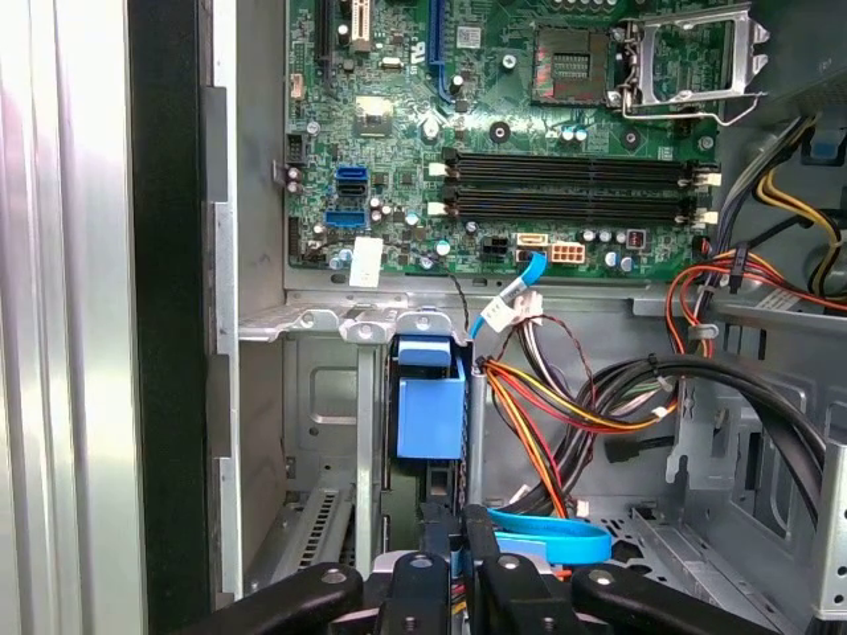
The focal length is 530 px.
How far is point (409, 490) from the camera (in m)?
0.175
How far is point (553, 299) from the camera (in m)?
0.315
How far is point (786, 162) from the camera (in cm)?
30.8
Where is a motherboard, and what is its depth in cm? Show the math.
Pixel: (457, 128)
Edges: (286, 137), (717, 140)
Apparent span = sqrt((717 - 286)^2 + (140 - 137)^2) = 431 px
Real span: about 24.2 cm
Depth = focal length * real span / apparent span = 530 * 24.2 / 431 = 29.8 cm
